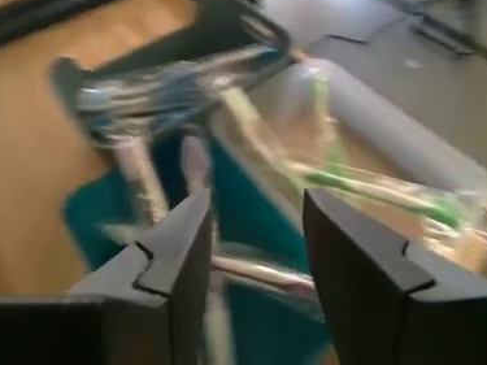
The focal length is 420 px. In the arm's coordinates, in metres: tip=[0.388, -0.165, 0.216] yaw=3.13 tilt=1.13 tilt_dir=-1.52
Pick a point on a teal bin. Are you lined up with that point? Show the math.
Teal bin: at (281, 338)
Spot straight below the gripper: below the image
Gap right in the image ≈ 0.002 m
Gap up in the image ≈ 0.026 m
Image right, in the arm's axes = (cos(yaw), sin(yaw)) = (cos(3.13), sin(3.13)) = (-1.000, 0.012)
Image up, in the arm's axes = (-sin(yaw), cos(yaw)) = (-0.012, -1.000)
Move = gap right × image right + gap up × image up = 0.002 × (-1.000, 0.012) + 0.026 × (-0.012, -1.000) = (-0.002, -0.026) m
New position = tip + move = (0.388, -0.165) + (-0.002, -0.026) = (0.386, -0.191) m
Length of the move = √((-0.002)² + (-0.026)²) = 0.026 m
Lined up (within 0.02 m)? 0.026 ≥ 0.02, so no
